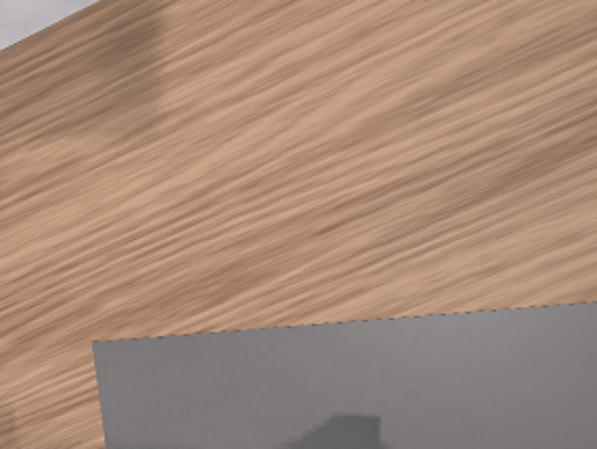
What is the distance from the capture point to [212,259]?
15.7 cm

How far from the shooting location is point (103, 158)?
0.15 meters

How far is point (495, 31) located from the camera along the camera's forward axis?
153 millimetres

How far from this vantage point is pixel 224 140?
0.15 m

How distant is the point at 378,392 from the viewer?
160mm

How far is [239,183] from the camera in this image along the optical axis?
0.16 metres

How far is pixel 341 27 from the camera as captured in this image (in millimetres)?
153

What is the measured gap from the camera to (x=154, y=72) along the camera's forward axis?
0.15 metres
